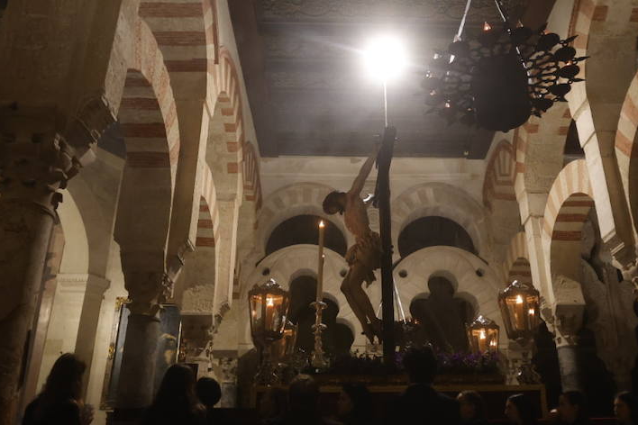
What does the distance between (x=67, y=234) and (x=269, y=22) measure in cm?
467

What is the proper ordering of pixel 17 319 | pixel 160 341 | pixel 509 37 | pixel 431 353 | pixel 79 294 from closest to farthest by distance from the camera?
pixel 431 353, pixel 17 319, pixel 509 37, pixel 160 341, pixel 79 294

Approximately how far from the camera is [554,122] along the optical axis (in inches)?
278

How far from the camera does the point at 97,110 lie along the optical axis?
3.24 metres

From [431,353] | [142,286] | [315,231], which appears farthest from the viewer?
[315,231]

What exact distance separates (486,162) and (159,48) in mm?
6385

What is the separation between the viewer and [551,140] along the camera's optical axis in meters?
7.25

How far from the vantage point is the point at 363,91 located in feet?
27.9

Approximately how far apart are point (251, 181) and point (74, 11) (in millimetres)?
5721

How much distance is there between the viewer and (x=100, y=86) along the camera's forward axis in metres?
3.25

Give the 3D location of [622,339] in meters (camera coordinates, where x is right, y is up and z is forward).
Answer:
(4.85, -2.04, 8.55)

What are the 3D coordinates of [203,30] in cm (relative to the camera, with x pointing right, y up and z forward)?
(-107, 171, 542)

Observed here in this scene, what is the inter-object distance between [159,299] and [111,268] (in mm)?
4623

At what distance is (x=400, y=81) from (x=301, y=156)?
2.90m

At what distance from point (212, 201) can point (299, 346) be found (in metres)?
3.87

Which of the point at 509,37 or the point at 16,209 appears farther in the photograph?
the point at 509,37

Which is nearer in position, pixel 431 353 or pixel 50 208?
pixel 431 353

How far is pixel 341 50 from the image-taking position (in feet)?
24.9

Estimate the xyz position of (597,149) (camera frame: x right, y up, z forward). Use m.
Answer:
(2.79, 0.62, 5.41)

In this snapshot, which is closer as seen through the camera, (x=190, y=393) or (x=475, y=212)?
(x=190, y=393)

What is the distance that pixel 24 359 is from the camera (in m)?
3.04

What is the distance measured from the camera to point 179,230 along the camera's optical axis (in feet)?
17.1

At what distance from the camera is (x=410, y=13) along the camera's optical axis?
6.89 m
